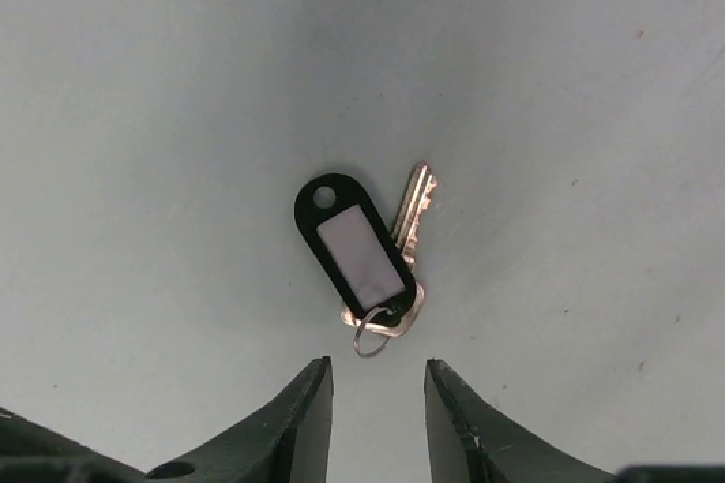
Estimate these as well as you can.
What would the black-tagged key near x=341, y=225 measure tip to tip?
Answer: 2.0 inches end to end.
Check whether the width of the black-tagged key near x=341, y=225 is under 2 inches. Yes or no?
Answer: yes
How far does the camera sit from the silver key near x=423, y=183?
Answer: Around 6.0 inches.
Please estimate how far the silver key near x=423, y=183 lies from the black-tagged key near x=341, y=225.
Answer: ~1.0 inches
